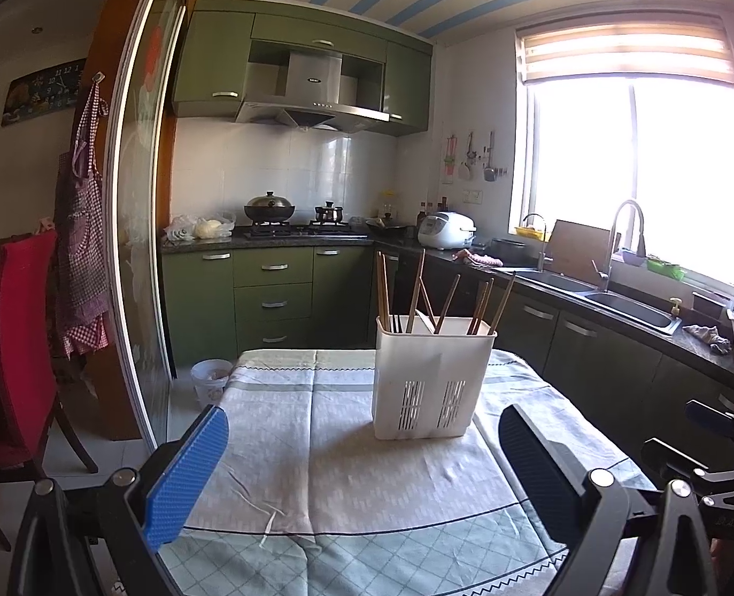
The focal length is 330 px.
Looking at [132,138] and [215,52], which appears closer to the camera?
[132,138]

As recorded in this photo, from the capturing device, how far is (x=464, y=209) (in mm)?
2053

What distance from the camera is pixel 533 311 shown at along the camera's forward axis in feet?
3.500

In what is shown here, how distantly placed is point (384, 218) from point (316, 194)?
0.526 meters

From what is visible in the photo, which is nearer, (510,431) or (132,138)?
(510,431)

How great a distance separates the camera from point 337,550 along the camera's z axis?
237mm

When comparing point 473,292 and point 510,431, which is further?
point 473,292

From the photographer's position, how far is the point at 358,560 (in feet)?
0.746

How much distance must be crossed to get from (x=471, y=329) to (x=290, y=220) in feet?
6.570

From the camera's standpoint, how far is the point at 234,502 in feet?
0.908

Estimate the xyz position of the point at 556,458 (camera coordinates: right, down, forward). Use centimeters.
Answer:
(5.4, 4.4, 7.3)

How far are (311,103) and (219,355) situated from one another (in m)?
1.596

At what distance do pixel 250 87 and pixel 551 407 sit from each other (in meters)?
2.416

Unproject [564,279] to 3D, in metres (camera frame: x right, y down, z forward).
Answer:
(0.911, -0.096, 1.327)

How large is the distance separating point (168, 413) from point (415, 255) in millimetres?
1472

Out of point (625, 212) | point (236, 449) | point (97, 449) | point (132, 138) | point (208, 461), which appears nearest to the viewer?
point (208, 461)

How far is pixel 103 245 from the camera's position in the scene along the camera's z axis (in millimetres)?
638

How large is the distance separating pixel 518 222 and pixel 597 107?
2.882ft

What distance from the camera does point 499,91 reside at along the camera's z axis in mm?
1663

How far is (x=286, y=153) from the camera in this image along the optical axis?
2.130 meters

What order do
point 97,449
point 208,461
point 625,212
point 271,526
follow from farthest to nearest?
point 625,212
point 97,449
point 271,526
point 208,461

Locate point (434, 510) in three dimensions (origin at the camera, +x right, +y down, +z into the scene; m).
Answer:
(0.073, 0.225, 0.293)

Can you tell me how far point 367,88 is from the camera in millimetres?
2087
